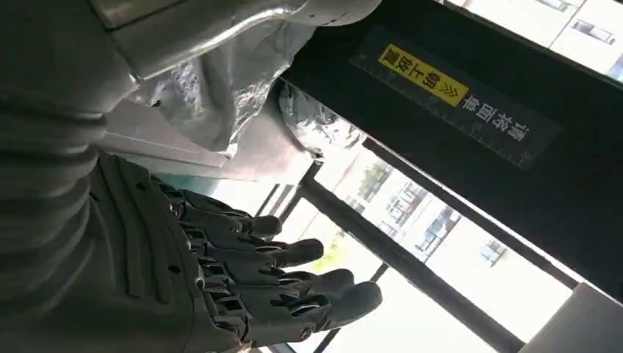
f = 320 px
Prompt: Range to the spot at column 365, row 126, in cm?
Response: Its depth is about 33 centimeters.

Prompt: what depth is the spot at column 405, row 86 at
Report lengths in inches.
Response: I'd say 13 inches.

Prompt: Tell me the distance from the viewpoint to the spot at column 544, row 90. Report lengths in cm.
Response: Close to 28 centimeters.

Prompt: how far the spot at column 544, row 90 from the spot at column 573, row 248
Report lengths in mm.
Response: My estimate is 140 millimeters.

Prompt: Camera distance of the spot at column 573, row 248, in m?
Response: Looks like 0.27 meters.

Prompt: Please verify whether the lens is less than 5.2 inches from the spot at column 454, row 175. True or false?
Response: False

